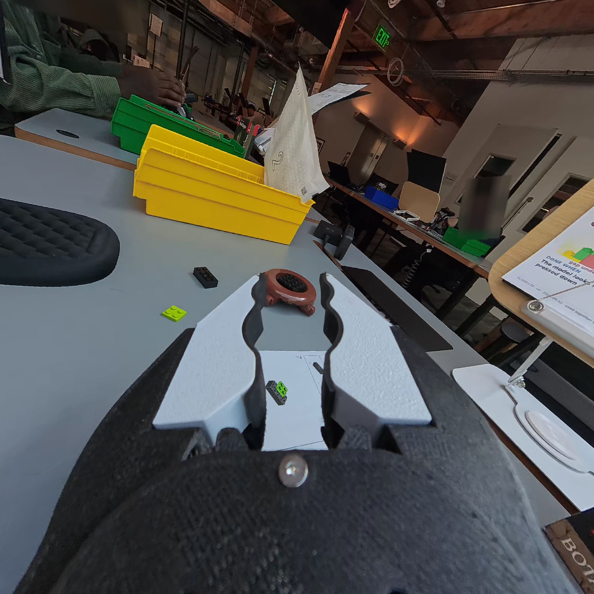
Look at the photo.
Question: Is the distance from the camera to the yellow bin at (218, 192) smaller than the distance from the camera to the white bag at (289, 144)?
1) Yes
2) No
Answer: 1)

Question: Need depth of the point at (586, 138) from the camera.
1) 313.6 cm
2) 581.3 cm
Answer: 1)

Question: depth check: the point at (308, 19) vs the point at (68, 391), which is farther
1) the point at (68, 391)
2) the point at (308, 19)
Answer: 2)

